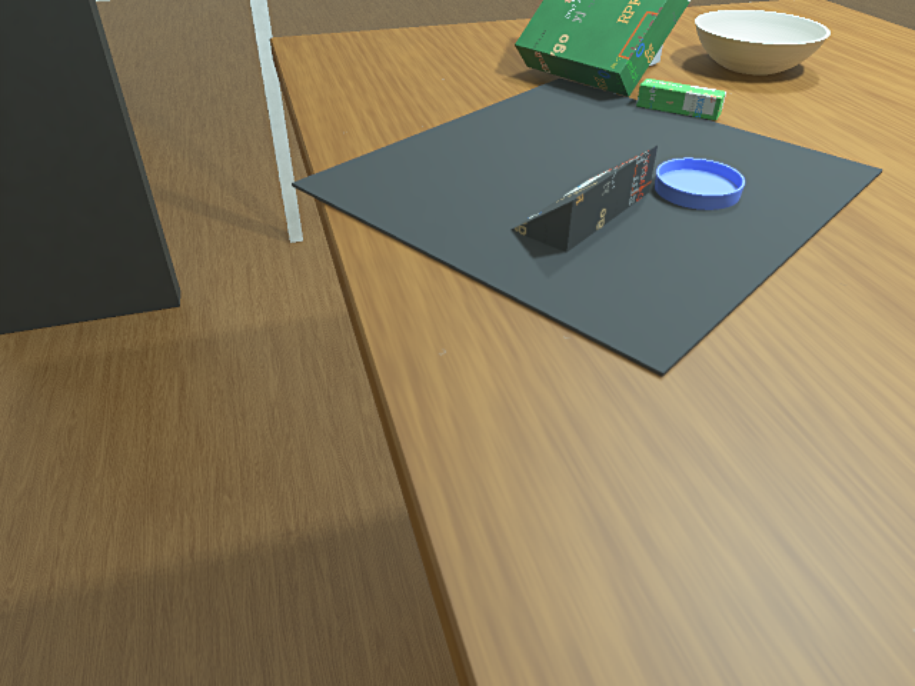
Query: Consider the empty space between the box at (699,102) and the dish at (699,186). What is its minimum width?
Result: Around 0.109m.
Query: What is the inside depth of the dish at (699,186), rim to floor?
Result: Around 0.008m.
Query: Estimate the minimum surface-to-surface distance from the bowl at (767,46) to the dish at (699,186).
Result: Around 0.228m.
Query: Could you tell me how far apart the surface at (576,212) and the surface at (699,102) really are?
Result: Around 0.255m.
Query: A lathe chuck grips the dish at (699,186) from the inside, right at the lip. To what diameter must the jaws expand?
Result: Around 0.056m.
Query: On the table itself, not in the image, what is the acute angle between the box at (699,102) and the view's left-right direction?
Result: Around 29°.
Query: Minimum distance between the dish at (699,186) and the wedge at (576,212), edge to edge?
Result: Around 0.006m.
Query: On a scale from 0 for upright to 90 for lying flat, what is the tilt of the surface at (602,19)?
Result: Around 49°.
